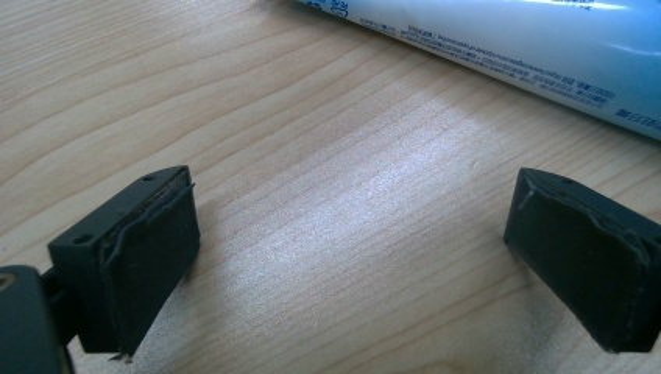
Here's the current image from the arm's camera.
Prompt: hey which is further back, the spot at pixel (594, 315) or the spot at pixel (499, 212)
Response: The spot at pixel (499, 212).

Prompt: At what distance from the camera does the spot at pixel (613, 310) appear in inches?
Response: 2.5 inches.

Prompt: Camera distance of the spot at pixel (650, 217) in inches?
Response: 4.1 inches.

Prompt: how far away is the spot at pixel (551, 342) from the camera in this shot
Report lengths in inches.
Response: 3.6 inches.

